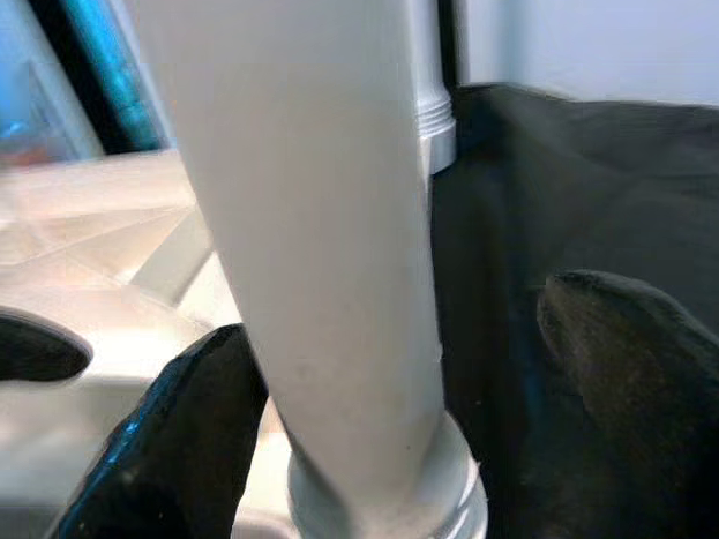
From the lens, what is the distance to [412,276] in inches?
2.86

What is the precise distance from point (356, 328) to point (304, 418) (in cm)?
2.1

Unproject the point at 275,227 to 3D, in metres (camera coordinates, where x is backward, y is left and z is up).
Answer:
(-0.061, 0.011, 0.005)

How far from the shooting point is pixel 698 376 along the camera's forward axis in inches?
2.41

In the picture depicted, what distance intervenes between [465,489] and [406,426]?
0.027 metres

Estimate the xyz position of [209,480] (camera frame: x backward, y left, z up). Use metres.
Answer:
(-0.071, 0.023, -0.032)

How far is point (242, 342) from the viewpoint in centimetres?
8.6

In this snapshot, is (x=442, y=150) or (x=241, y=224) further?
(x=442, y=150)

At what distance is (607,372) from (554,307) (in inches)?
0.82

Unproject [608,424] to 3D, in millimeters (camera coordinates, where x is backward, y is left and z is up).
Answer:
(-79, -42, -26)

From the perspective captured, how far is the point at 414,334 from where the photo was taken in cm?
7.8

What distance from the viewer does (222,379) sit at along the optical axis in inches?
3.07

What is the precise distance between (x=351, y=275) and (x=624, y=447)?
53 mm

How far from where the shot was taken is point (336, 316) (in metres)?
0.067

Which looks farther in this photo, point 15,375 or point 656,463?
point 15,375

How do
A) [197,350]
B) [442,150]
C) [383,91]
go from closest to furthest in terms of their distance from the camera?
[383,91] < [197,350] < [442,150]

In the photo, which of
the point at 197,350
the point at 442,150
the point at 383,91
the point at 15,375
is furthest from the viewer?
the point at 442,150

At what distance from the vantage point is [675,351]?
66 millimetres

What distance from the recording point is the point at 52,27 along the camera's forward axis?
84.3 cm

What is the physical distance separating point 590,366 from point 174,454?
6.9cm

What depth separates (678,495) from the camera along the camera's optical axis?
65 millimetres
